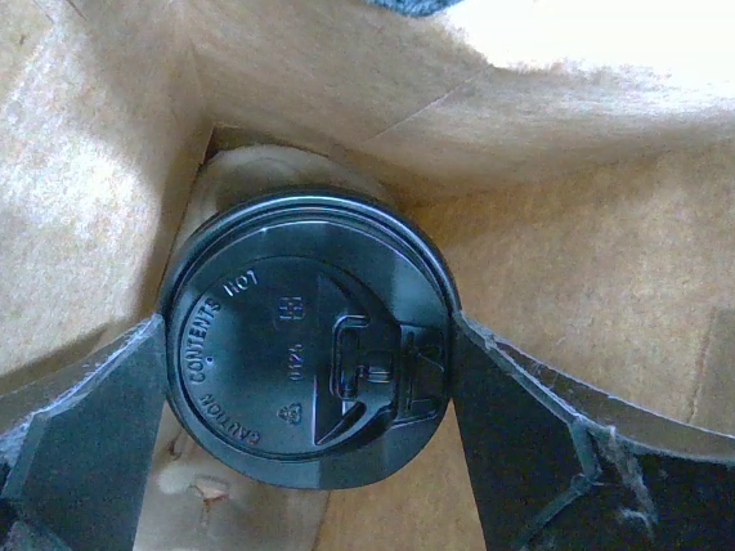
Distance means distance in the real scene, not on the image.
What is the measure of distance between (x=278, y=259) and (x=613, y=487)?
94 millimetres

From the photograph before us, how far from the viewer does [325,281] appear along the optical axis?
144 mm

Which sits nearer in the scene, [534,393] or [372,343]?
[534,393]

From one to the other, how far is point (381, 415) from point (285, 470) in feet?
0.103

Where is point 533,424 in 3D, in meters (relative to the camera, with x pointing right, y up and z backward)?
(0.027, -0.024, -0.095)

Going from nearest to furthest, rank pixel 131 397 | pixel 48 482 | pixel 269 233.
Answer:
pixel 48 482 → pixel 131 397 → pixel 269 233

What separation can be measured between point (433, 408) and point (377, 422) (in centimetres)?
1.5

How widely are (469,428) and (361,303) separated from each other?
4.0cm

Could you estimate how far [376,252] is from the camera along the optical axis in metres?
0.145

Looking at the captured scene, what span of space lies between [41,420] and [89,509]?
24mm

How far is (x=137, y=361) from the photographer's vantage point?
0.115m

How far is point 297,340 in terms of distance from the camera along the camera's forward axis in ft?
0.474

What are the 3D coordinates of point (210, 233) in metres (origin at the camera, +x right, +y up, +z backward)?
(-0.041, 0.011, -0.142)

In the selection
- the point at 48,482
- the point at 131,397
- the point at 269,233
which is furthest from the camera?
the point at 269,233

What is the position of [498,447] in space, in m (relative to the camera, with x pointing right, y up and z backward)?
(0.025, -0.033, -0.111)

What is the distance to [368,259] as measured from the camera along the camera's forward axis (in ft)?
0.475

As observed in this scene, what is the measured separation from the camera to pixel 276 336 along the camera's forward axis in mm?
144

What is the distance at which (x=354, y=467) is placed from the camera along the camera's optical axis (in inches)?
6.15

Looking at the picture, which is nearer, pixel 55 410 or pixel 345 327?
pixel 55 410

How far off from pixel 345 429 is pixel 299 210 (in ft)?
0.199

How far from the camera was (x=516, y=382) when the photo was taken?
0.101 metres

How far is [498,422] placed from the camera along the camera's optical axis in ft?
0.363

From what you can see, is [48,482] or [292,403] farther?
[292,403]
